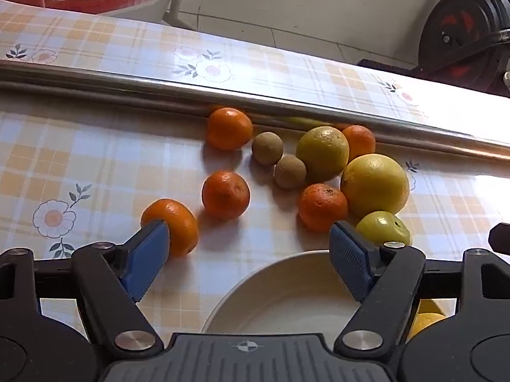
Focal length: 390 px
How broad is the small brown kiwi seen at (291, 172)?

26 mm

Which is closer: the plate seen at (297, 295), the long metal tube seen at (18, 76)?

the plate

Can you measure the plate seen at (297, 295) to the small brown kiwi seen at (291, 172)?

103 mm

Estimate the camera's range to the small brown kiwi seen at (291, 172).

311 mm

